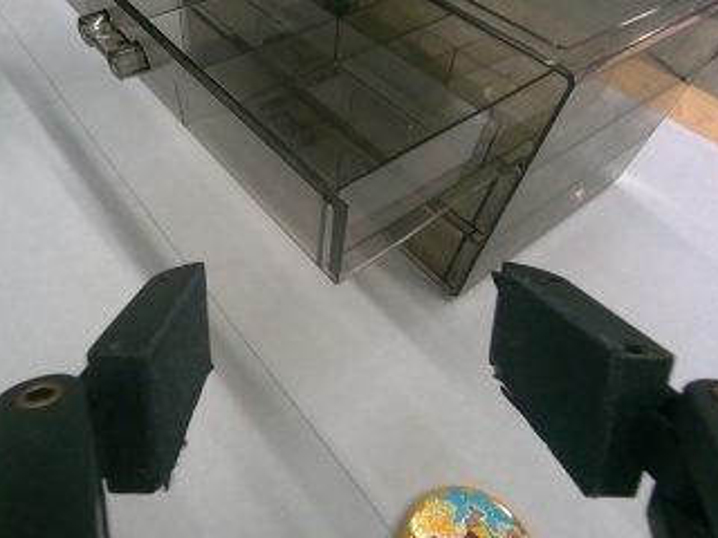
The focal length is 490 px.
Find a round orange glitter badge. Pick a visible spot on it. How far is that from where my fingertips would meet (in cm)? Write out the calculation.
Where the fingertips would meet: pixel (344, 305), depth ≈ 11.2 cm
Round orange glitter badge: pixel (456, 512), depth ≈ 15.0 cm
Ahead = object depth − fingertip depth = 15.0 − 11.2 = 3.8 cm
Right of the fingertips ≈ 3.8 cm
Down from the fingertips ≈ 6.7 cm
Total distance = √(ahead² + right² + down²) = √(3.8² + 3.8² + 6.7²) = 8.6 cm
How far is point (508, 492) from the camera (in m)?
0.161
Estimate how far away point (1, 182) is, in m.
0.235
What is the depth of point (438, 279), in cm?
20.9
